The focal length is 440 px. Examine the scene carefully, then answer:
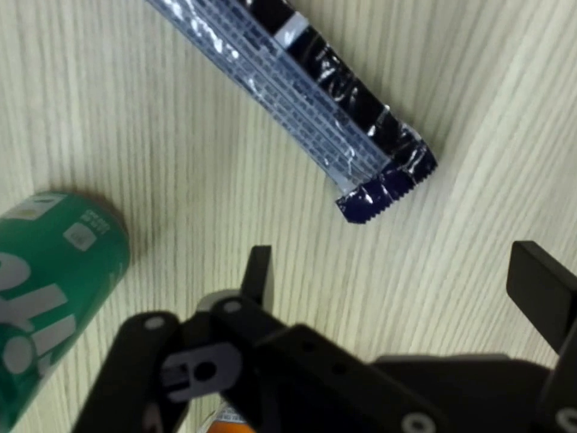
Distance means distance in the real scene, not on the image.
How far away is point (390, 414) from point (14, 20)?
0.200 meters

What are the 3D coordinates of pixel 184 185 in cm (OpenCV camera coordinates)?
(-4.8, -1.5, 20.8)

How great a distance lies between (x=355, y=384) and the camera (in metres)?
0.078

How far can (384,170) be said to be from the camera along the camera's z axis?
184 mm

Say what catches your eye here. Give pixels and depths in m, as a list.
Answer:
- dark wrapped bar (293,85): 0.165 m
- green soda can (29,294): 0.149 m

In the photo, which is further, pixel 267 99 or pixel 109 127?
pixel 109 127

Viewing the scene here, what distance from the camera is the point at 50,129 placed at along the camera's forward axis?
0.652 feet

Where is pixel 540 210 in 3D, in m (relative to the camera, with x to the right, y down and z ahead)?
(0.122, -0.003, 0.206)

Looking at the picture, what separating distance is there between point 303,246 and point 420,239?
0.058m

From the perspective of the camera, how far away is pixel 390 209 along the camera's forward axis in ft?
0.685

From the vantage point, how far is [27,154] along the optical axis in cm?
20.4

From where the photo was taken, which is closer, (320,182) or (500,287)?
(320,182)

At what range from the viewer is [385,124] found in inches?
6.90

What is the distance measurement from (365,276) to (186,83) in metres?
0.126

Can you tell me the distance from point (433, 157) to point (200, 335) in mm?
118

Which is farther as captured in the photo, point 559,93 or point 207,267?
point 207,267

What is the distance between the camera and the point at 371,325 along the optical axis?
9.42 inches

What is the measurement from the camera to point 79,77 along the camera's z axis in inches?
7.42
